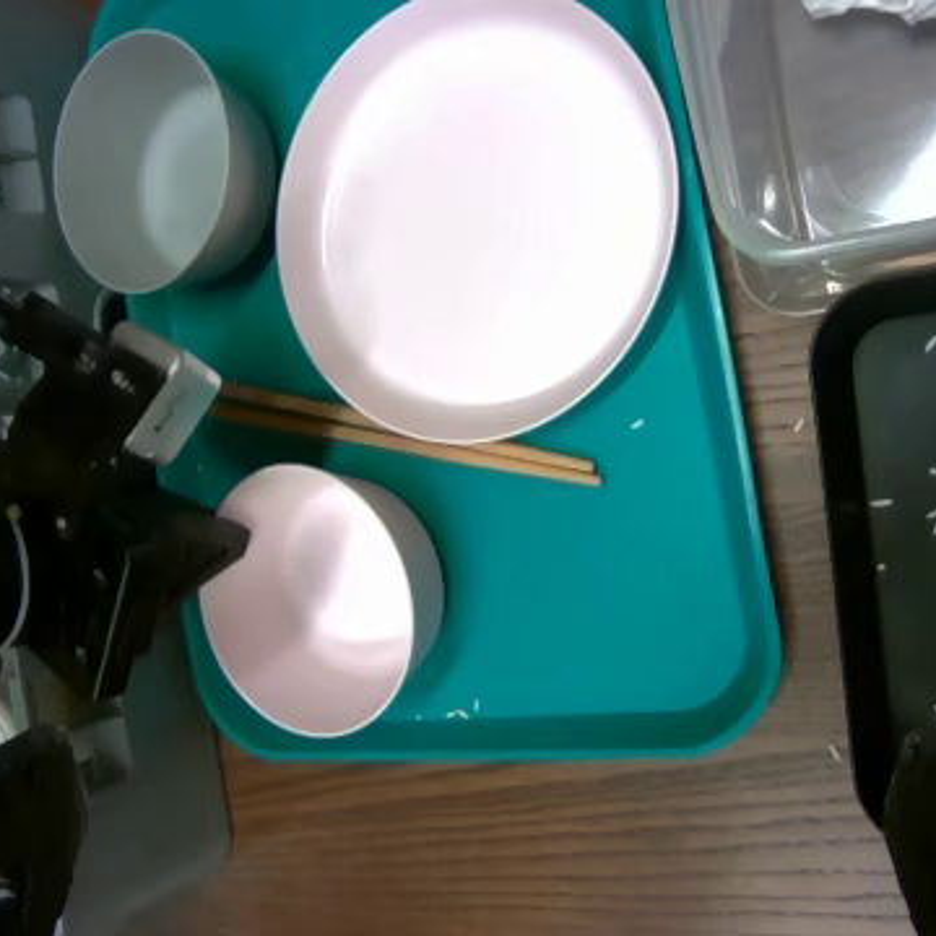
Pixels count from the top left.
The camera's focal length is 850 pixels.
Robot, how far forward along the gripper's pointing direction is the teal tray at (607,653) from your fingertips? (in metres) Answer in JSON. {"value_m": 0.215}
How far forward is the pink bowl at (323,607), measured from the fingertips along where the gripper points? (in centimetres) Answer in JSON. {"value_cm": 27.3}
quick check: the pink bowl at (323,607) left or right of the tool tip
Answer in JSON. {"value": "left"}
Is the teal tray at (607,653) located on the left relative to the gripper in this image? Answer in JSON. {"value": false}
